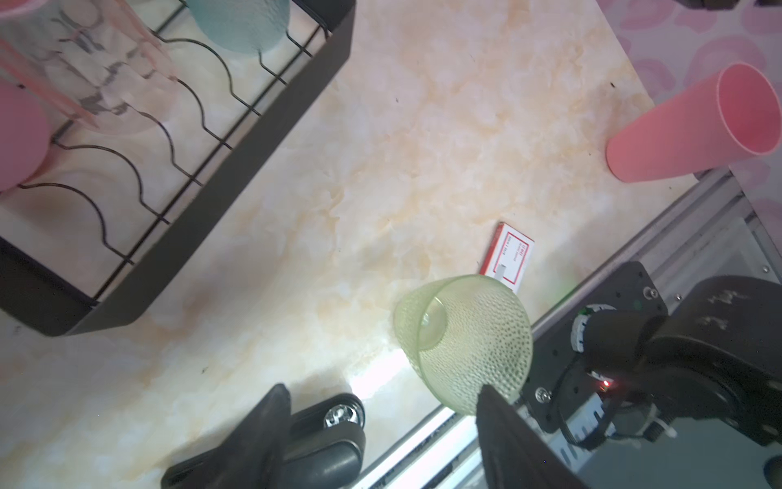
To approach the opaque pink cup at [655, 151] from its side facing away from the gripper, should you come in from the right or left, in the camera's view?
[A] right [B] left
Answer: [A] right
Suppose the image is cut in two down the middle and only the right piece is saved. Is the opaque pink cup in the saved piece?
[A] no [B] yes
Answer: [B] yes
